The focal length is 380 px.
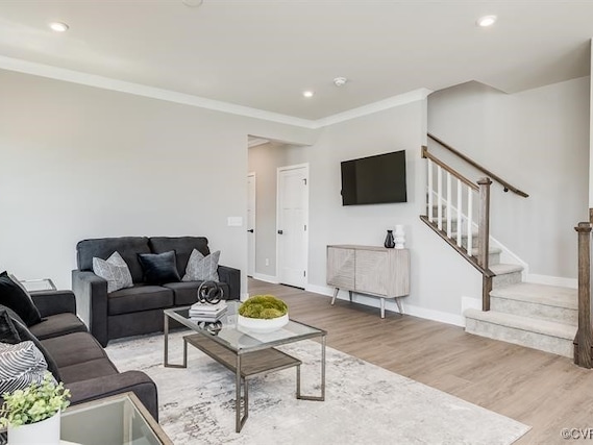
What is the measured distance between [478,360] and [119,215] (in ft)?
12.9

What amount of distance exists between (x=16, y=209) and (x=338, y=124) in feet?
13.7

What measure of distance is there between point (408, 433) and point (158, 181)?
380cm

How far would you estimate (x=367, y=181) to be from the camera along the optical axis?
205 inches

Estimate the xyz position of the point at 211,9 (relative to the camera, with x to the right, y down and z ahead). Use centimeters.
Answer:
(-63, -156, 282)

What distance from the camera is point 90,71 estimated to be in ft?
13.3

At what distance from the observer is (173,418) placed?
2.20 meters

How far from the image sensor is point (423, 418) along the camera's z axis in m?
2.26

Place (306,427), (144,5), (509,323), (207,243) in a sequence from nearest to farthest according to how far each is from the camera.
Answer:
1. (306,427)
2. (144,5)
3. (509,323)
4. (207,243)

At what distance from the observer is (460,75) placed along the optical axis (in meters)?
4.17

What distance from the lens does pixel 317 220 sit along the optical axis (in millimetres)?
6158

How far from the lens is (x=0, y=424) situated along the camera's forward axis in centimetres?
100

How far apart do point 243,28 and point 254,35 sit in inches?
5.8

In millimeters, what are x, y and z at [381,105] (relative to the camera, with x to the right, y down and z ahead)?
(1122, -1535, 5080)

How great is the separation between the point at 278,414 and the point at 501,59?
3725 millimetres

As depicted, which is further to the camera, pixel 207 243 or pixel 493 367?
pixel 207 243

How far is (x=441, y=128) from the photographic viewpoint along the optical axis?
5473 mm

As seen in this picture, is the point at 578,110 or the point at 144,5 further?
the point at 578,110

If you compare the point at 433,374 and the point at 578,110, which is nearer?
the point at 433,374

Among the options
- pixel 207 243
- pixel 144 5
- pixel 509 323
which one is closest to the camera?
pixel 144 5

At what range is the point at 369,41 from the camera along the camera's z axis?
3.34 meters

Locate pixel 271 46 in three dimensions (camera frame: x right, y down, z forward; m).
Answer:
(-0.22, -1.57, 3.43)

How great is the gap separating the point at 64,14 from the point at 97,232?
2.22m
